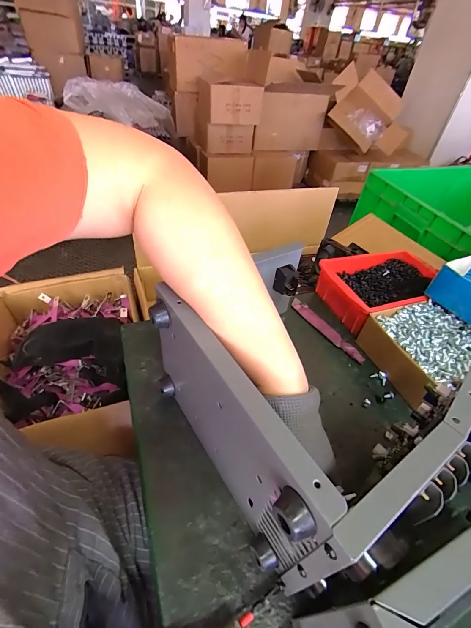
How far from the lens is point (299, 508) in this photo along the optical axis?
0.159 meters

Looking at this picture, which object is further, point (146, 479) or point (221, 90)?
point (221, 90)

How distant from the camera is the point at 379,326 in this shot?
1.339ft

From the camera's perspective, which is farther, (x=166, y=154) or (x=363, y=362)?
(x=363, y=362)

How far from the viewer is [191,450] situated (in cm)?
31.2

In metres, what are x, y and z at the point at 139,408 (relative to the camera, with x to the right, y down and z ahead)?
(-0.108, 0.107, 0.344)

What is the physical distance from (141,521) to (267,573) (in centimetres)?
20.2

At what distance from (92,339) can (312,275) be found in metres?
0.543

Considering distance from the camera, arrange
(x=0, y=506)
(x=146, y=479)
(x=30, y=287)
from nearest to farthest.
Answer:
(x=0, y=506), (x=146, y=479), (x=30, y=287)

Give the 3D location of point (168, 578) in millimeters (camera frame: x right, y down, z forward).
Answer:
(-53, 208, 239)

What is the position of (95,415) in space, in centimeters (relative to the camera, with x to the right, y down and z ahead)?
(-21.9, 15.9, 47.7)

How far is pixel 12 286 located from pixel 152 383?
544 millimetres

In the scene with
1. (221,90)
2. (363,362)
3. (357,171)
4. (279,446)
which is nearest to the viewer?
(279,446)

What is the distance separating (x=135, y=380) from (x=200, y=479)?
14.0 centimetres

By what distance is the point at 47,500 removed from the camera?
262mm

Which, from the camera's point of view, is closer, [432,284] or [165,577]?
[165,577]

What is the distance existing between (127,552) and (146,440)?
15.3 centimetres

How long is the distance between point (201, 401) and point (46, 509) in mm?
157

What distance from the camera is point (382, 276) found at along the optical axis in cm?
53.8

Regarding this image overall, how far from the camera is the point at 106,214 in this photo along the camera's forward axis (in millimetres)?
214

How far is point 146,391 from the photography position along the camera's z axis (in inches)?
14.17

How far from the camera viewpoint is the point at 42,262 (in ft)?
5.833

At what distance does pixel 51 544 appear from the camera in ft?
0.829
